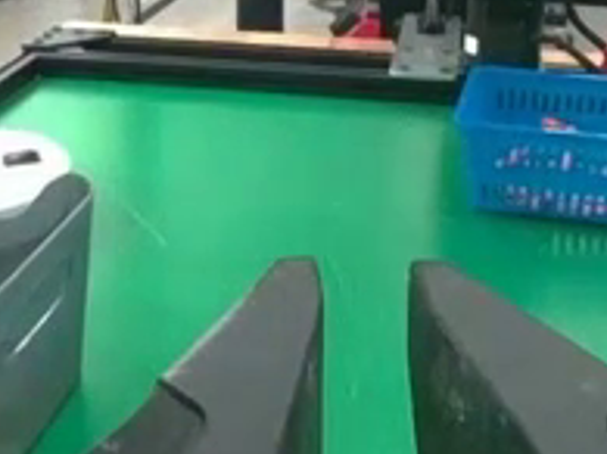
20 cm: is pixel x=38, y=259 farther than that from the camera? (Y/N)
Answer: Y
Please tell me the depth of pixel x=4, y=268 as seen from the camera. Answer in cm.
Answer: about 42.9 cm
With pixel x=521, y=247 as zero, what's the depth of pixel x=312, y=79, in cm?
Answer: about 22.3 cm
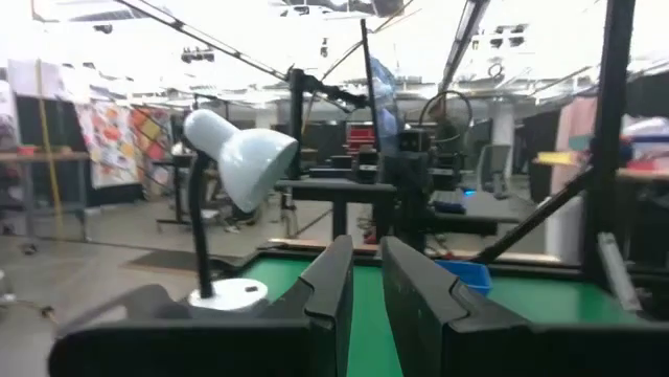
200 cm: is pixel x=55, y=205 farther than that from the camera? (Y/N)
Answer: Y
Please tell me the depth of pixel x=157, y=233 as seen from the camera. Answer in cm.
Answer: about 430.7 cm
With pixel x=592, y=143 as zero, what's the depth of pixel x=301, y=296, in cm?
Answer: about -59.5 cm
